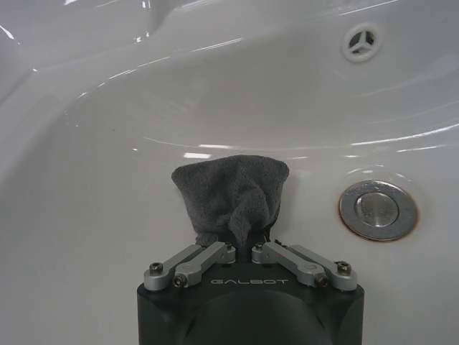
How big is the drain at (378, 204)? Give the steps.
True size ≈ 5.1 cm
Opposite edges: (378, 181), (378, 240)
Apparent size = 240 - 181 = 59 px
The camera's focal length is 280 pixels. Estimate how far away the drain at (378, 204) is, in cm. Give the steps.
Distance from the camera = focal length * true size / apparent size = 280 * 5.1 / 59 = 24.2 cm
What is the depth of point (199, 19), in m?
0.25
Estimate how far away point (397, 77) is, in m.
0.22
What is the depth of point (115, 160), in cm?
26.9
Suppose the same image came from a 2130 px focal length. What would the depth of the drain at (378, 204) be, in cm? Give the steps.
Distance from the camera = focal length * true size / apparent size = 2130 * 5.1 / 59 = 184.1 cm
